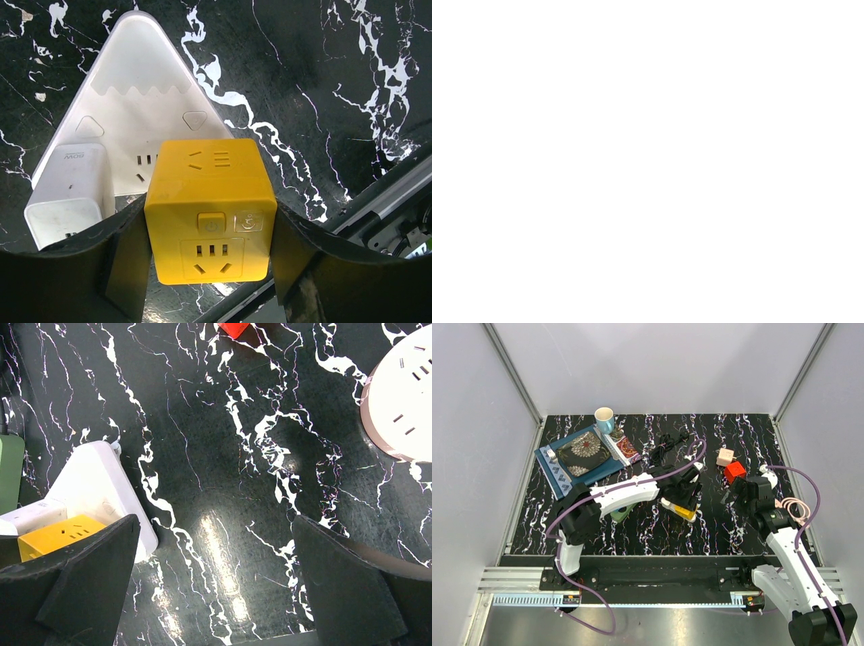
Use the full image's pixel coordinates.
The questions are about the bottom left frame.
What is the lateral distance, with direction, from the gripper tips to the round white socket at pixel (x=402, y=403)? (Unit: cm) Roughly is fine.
right by 14 centimetres

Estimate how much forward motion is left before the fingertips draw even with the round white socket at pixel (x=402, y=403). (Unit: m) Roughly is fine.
~0.09 metres

